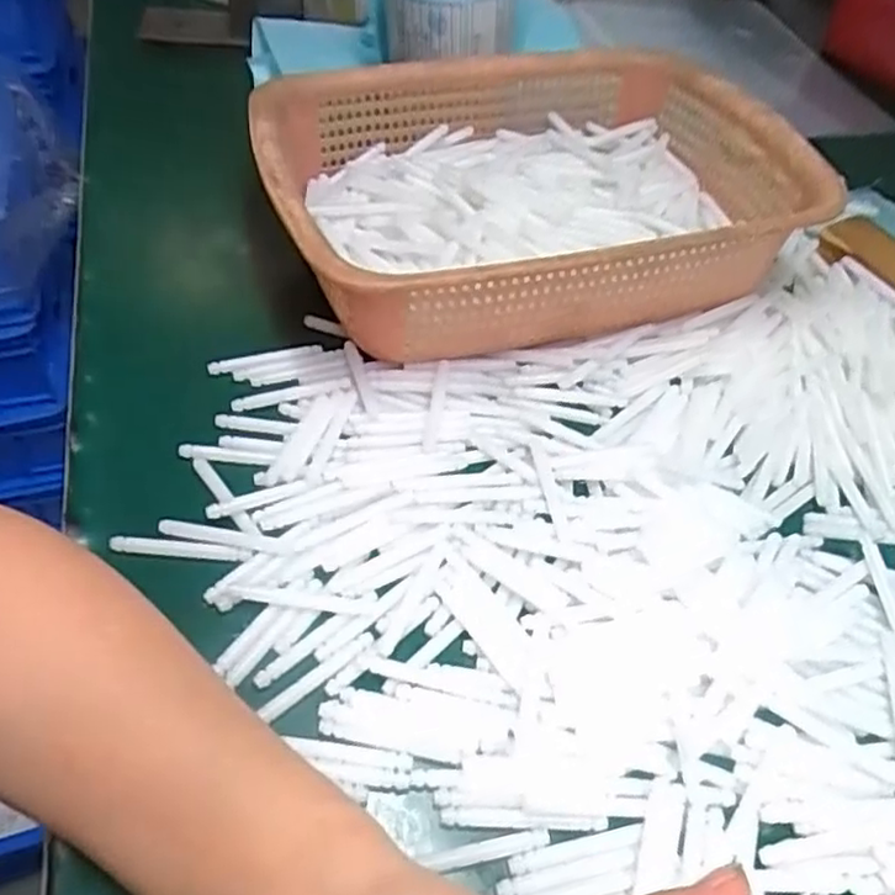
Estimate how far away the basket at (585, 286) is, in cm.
45.9
